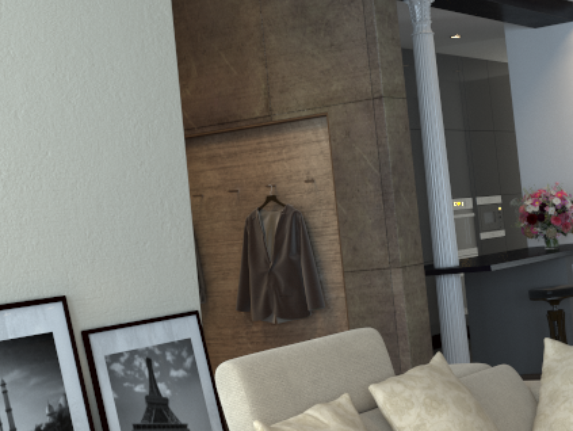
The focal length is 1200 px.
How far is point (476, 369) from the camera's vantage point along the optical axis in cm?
466

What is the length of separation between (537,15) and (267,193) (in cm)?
345

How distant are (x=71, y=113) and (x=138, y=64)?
0.48 meters

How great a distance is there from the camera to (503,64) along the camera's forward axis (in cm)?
1359

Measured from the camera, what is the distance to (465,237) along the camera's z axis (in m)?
12.5

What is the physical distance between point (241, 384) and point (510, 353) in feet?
20.5

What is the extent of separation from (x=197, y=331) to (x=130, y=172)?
785mm

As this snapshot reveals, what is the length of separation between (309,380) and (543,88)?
7402mm

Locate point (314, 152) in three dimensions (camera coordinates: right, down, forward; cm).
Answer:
(18, -39, 749)

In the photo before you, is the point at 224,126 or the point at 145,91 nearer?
the point at 145,91

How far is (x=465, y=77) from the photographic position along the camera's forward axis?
42.0 ft

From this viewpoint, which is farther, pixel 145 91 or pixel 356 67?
pixel 356 67

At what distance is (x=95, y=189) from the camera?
5.15m

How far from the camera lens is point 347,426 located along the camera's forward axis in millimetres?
3521

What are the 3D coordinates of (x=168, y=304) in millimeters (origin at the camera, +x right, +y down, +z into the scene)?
(-515, 390, 5442)

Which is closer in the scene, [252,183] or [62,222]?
[62,222]

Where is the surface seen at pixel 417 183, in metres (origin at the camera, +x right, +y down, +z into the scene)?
(1.29, -0.31, 11.78)

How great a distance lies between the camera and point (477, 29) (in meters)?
11.0

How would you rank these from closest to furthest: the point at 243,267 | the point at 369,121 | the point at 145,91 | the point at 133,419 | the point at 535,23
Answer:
the point at 133,419 < the point at 145,91 < the point at 369,121 < the point at 243,267 < the point at 535,23

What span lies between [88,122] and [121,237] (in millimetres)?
508

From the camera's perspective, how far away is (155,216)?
17.8ft

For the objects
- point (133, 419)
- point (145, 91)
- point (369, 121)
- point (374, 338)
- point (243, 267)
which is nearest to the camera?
point (374, 338)

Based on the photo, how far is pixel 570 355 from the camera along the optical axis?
14.9ft
